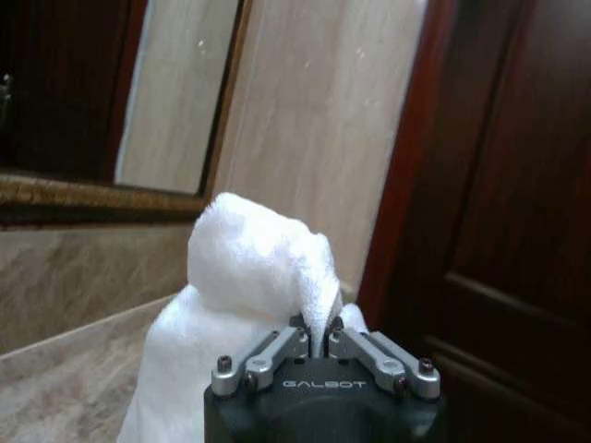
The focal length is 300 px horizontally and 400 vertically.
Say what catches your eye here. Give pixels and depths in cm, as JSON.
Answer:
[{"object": "towel", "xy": [249, 305], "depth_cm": 20.3}]

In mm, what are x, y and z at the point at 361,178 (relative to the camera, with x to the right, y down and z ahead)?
(150, -82, 718)

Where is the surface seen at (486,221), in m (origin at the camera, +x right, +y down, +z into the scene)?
(0.435, -0.004, 0.694)

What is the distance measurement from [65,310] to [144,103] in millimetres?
394

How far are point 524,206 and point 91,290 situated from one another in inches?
33.84

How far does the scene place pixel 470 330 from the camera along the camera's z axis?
0.699 metres

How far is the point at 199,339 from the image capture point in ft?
0.674

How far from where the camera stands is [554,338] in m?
0.650

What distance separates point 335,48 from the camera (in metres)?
0.739

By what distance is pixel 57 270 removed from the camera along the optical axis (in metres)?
0.413

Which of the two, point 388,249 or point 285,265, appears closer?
point 285,265

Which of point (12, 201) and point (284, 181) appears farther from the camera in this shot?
point (284, 181)

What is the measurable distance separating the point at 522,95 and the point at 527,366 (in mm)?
459

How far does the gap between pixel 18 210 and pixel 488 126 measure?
86.1 centimetres

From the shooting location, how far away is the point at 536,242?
0.661 m

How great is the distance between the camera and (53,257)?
15.89 inches

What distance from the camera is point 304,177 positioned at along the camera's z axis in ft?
2.473

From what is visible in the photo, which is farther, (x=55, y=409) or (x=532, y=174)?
(x=532, y=174)
